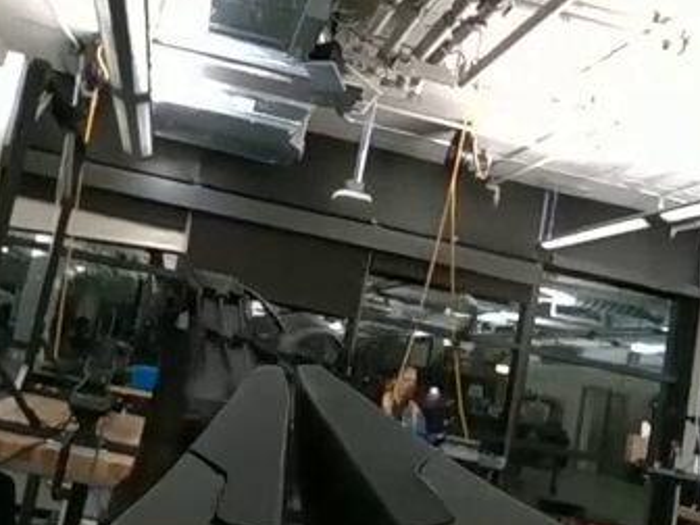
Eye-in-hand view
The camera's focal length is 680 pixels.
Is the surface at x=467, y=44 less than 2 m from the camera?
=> nope
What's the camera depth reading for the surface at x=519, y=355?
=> roughly 5.12 m
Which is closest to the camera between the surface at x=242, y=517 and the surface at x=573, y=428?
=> the surface at x=242, y=517
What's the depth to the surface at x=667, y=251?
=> roughly 5.39 m
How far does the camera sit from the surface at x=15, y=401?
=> roughly 2.15 m
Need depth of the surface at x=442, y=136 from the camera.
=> roughly 5.00 m
